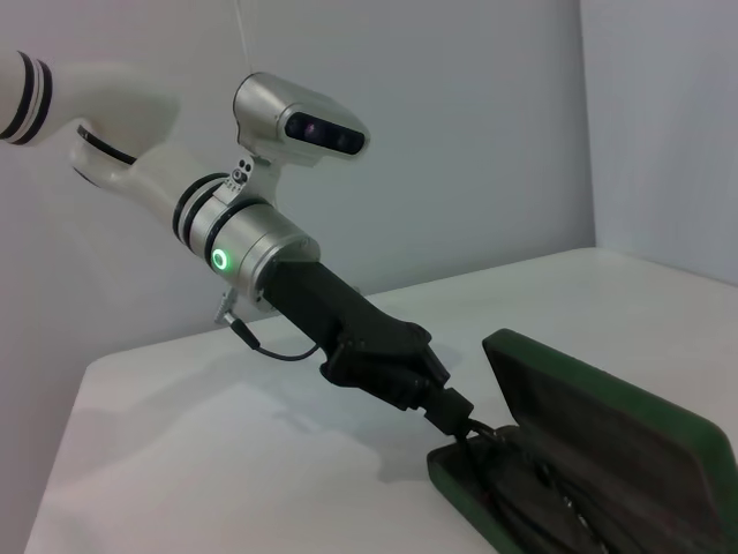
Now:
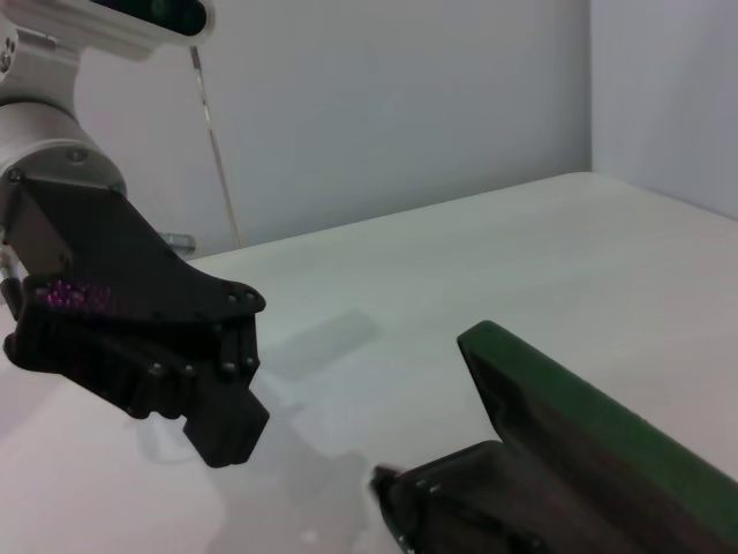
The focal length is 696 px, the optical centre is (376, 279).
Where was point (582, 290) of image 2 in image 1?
[586, 333]
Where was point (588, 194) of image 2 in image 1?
[593, 263]
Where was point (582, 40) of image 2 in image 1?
[583, 137]
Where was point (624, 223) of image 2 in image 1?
[623, 284]
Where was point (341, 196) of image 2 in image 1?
[381, 266]
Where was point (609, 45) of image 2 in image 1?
[605, 140]
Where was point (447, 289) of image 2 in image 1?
[474, 334]
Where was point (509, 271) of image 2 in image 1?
[525, 321]
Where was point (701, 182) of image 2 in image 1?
[687, 249]
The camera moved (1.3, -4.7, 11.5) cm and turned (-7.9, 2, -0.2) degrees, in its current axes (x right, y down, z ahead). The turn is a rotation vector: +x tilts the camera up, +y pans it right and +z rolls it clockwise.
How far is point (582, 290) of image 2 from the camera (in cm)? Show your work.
Same point in image 1: (586, 333)
Lens distortion: small
With the camera's turn undone = (586, 333) rotated by (7.9, -2, 0.2) degrees = (559, 237)
Parallax in y = 237 − 290 = -53 px
Pixels from centre = 237 − 279 = -42 px
Depth = (focal length × move down − pixels from centre × move ahead) ÷ parallax = (696 × (-4.7) − (-42) × 11.5) ÷ (-53) = (-3271.2 − (-483)) ÷ (-53) = -2788.2 ÷ (-53) = 52.6 cm
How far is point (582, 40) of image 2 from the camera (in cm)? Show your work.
Same point in image 1: (583, 137)
Lens distortion: small
With the camera's turn undone = (583, 137) rotated by (7.9, -2, 0.2) degrees = (565, 36)
Parallax in x = 565 − 582 = -17 px
Pixels from centre = 565 − 376 = 189 px
Depth = (focal length × move right − pixels from centre × move ahead) ÷ parallax = (696 × 1.3 − 189 × 11.5) ÷ (-17) = (904.8 − 2173.5) ÷ (-17) = -1268.7 ÷ (-17) = 74.6 cm
